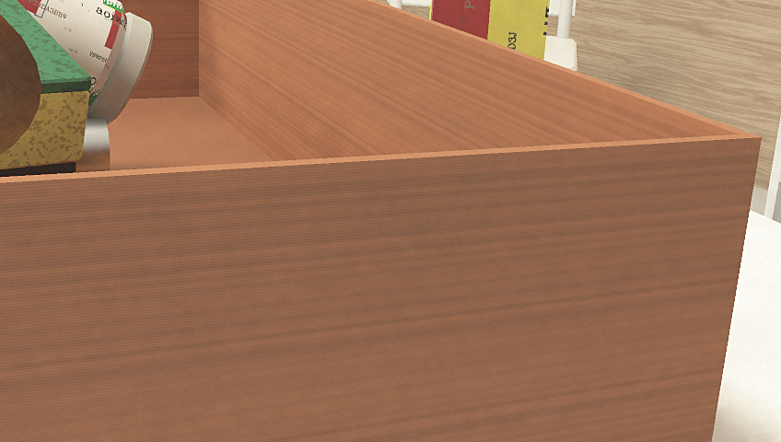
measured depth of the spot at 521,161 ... 26.6 cm
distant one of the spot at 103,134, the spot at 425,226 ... the spot at 103,134
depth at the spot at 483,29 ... 70.7 cm
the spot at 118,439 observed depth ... 24.7 cm
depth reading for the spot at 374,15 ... 51.9 cm
